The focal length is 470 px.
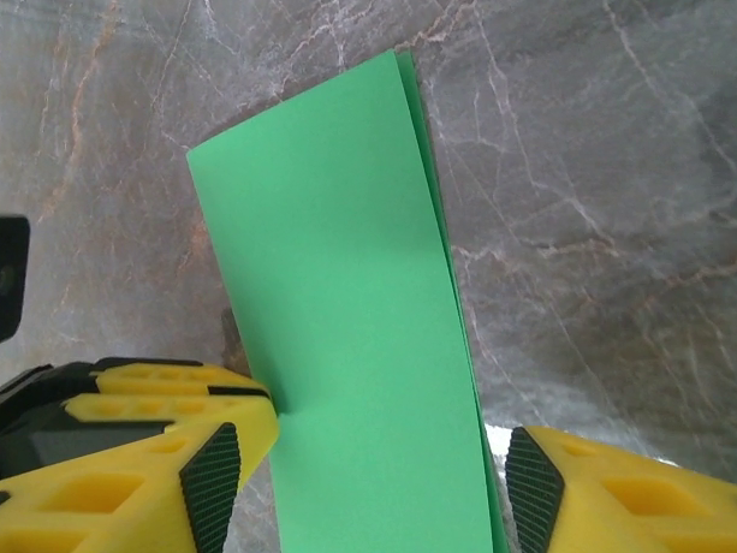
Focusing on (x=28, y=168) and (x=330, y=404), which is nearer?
(x=330, y=404)

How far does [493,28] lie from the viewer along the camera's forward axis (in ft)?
0.32

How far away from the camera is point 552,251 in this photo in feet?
0.33

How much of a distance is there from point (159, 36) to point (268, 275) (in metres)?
0.10

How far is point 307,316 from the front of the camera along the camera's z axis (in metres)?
0.15

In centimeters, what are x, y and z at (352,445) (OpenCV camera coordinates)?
(-0.5, 5.4, 15.2)

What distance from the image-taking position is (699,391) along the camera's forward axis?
8.8 cm

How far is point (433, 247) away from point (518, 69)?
0.04 metres

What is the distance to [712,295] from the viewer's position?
8.3 cm

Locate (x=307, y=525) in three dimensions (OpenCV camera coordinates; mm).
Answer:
(-22, 92, 173)

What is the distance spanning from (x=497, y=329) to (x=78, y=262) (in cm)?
25.6

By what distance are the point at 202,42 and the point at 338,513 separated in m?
0.17

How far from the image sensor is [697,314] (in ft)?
0.28

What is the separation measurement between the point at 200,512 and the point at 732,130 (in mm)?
108

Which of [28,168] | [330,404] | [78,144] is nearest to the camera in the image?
[330,404]

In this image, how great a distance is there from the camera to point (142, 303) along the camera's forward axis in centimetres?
23.0

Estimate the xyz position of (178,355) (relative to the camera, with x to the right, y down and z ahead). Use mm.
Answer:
(-88, 36, 218)

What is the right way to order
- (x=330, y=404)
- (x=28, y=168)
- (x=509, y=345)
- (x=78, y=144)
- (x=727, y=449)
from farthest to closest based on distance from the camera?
(x=28, y=168), (x=78, y=144), (x=330, y=404), (x=509, y=345), (x=727, y=449)

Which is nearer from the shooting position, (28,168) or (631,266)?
(631,266)

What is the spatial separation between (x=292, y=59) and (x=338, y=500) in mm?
142

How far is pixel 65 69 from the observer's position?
0.752ft

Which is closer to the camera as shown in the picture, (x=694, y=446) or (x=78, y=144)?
(x=694, y=446)

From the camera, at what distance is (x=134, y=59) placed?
0.19 meters
